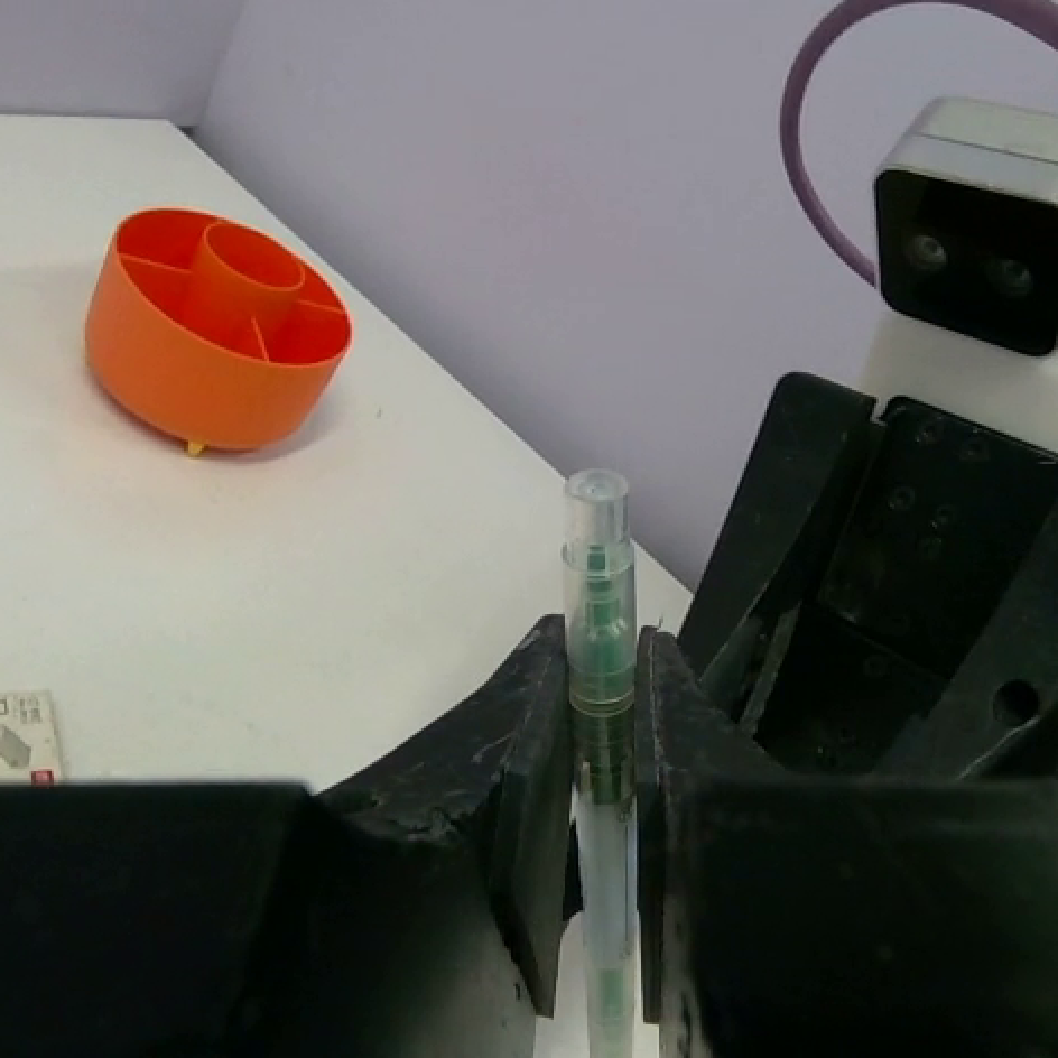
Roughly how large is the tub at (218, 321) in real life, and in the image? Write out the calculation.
Actual span: about 14.5 cm
Edges: (149, 427), (265, 235)
Apparent span = sqrt((265 - 149)^2 + (427 - 235)^2) = 224 px
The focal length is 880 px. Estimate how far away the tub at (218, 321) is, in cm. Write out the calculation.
Distance = focal length * actual span / apparent span = 880 * 14.5 / 224 = 57.0 cm
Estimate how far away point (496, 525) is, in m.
0.719
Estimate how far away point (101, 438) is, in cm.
53.4
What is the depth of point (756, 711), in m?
0.205
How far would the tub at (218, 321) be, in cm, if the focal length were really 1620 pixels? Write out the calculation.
Distance = focal length * actual span / apparent span = 1620 * 14.5 / 224 = 104.9 cm
